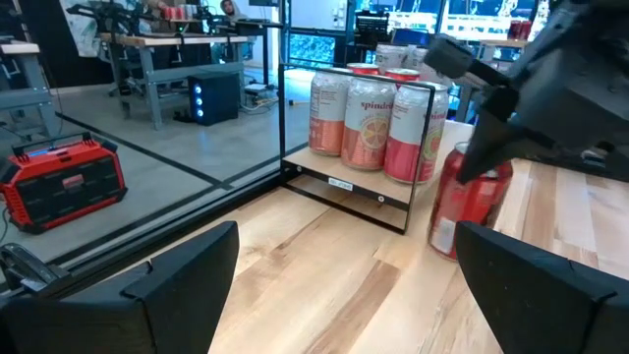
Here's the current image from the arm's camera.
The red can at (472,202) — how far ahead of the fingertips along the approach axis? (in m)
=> 0.189 m
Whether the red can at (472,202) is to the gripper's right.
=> yes
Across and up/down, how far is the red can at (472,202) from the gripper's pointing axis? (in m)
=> right 0.141 m, down 0.072 m
